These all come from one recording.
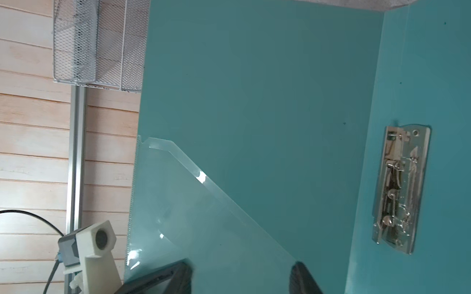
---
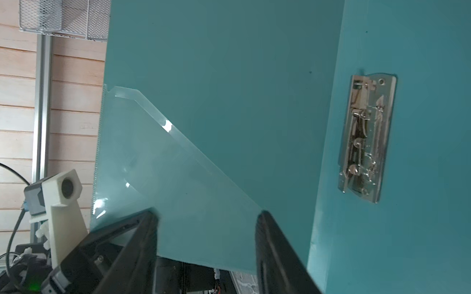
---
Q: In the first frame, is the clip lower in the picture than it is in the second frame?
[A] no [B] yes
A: B
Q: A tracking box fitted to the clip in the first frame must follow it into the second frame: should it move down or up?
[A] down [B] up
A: B
